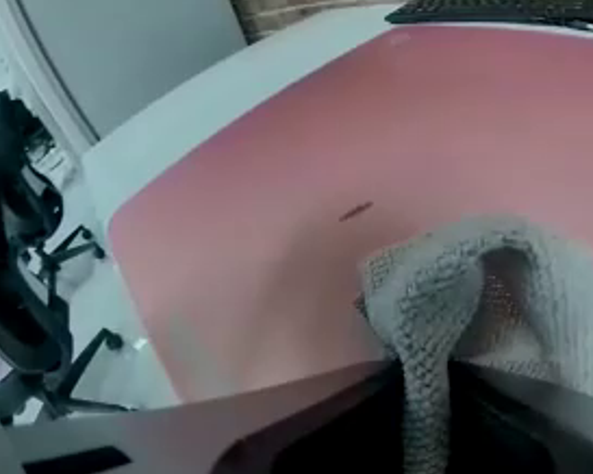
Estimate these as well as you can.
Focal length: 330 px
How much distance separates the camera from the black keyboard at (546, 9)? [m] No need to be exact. The depth is 0.25 metres.
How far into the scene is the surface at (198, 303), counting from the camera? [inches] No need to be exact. That's 8 inches.
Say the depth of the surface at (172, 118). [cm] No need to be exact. 46 centimetres or so.
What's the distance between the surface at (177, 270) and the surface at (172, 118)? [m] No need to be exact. Roughly 0.32 metres.
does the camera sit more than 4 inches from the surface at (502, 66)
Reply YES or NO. YES.
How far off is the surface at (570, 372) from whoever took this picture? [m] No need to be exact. I'd say 0.08 metres.
